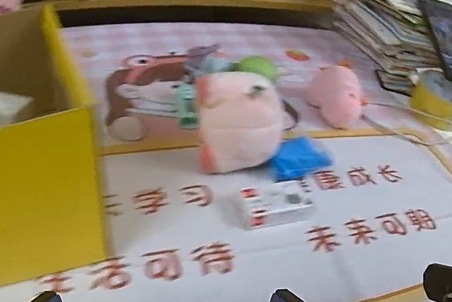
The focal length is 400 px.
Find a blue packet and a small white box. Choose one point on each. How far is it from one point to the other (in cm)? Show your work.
Blue packet: at (301, 156), depth ≈ 32.4 cm
Small white box: at (274, 207), depth ≈ 28.9 cm
Offset in the image plane ≈ 5.4 cm
Depth offset = 32.4 - 28.9 = 3.5 cm
Distance = √(offset in the image plane² + depth offset²) = √(5.4² + 3.5²) = 6.4 cm
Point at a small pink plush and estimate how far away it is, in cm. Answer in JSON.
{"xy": [336, 94], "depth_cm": 38.6}
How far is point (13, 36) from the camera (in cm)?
33.2
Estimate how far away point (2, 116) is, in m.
0.306
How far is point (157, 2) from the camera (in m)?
0.618
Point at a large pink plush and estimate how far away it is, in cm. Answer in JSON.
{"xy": [239, 129], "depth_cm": 30.0}
